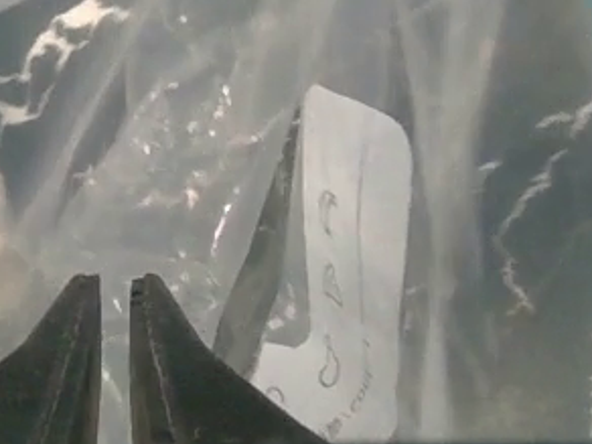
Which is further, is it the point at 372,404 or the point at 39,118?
the point at 39,118

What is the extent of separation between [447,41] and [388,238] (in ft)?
0.190

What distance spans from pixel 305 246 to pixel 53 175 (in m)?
0.094

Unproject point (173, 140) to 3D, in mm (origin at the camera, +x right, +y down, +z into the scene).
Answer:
(-40, -26, 283)

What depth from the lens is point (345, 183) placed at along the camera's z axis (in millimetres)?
267

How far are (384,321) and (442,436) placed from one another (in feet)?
0.119

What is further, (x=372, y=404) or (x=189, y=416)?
(x=372, y=404)

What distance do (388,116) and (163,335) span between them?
16.3 cm

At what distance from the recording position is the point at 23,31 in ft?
0.982

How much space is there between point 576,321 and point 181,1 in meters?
0.149

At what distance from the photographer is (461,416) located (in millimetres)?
265

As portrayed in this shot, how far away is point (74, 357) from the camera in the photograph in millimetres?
103

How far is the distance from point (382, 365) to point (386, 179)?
0.055 meters

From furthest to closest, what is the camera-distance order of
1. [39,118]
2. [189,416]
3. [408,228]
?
1. [39,118]
2. [408,228]
3. [189,416]

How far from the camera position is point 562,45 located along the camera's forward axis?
0.246 metres

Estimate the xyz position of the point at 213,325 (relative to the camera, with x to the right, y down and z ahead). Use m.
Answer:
(-0.027, 0.033, 0.284)

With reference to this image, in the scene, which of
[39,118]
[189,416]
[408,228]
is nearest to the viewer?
[189,416]

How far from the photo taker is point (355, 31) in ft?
0.862

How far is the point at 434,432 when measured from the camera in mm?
268

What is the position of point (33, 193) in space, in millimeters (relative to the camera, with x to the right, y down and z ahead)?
(-94, -10, 303)

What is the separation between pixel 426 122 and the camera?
0.850 feet

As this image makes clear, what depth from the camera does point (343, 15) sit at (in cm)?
26.3

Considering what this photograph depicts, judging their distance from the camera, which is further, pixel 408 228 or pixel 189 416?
pixel 408 228
